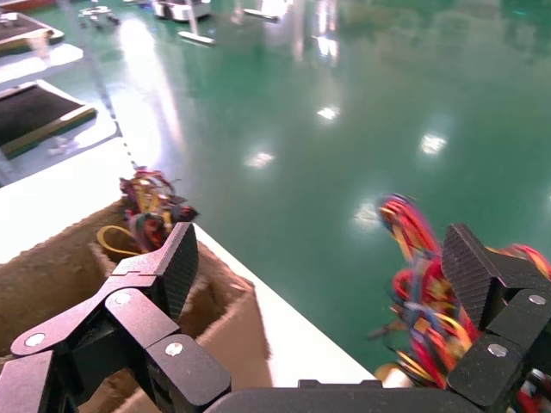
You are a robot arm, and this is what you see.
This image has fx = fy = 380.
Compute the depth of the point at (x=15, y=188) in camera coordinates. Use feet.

3.5ft

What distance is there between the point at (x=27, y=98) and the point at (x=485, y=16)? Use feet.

13.7ft

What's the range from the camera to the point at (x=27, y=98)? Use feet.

6.6ft

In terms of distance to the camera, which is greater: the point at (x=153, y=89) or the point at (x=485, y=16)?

the point at (x=485, y=16)

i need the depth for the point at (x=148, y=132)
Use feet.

8.6ft

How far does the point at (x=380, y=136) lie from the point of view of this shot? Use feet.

7.8ft

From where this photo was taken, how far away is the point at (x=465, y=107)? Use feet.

8.3ft

